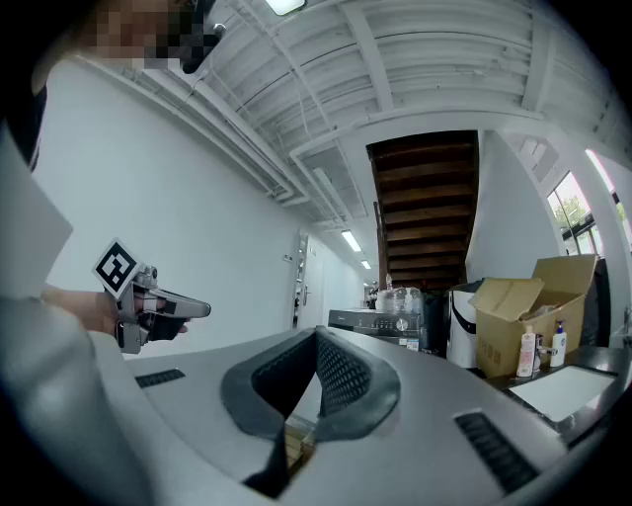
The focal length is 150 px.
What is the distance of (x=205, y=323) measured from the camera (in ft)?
3.600

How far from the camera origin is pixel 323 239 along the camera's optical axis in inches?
128.18

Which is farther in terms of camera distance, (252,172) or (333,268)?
(333,268)

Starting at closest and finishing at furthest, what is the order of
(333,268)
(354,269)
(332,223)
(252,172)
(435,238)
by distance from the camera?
(252,172) → (435,238) → (332,223) → (333,268) → (354,269)

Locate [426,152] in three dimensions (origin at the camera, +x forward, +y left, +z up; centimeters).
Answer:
(119.8, -116.3, 107.9)

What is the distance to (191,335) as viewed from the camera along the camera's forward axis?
0.956 metres

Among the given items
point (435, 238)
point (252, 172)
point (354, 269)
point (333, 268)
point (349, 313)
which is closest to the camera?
point (349, 313)

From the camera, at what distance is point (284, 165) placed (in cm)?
146.5

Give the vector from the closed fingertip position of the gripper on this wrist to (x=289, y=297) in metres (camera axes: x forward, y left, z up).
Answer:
(2.059, 0.398, -0.609)

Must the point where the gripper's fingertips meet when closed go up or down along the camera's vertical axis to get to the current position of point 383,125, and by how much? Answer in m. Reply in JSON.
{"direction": "up", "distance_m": 1.195}

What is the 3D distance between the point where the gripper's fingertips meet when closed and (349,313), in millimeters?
914

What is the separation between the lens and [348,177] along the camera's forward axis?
1.951m

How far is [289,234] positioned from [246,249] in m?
0.821

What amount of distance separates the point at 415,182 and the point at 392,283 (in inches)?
65.39

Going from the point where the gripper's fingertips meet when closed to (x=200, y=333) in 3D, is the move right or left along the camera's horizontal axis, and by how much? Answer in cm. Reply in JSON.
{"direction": "left", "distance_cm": 102.5}

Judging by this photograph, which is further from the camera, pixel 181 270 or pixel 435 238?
pixel 435 238

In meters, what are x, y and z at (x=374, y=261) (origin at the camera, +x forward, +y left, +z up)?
(4.927, -1.985, -0.261)

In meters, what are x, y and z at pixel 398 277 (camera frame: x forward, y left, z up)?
(2.338, -1.385, -0.398)

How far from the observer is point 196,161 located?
106.0 centimetres

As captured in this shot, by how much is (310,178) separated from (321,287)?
2.039m

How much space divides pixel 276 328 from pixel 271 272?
2.537 ft

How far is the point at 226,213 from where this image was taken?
1.385 meters

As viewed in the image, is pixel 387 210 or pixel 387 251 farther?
pixel 387 251

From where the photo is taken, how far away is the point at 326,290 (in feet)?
10.496

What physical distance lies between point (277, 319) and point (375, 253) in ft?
11.840

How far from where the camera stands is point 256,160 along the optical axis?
1.369 m

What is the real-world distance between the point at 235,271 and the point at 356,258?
3.877 m
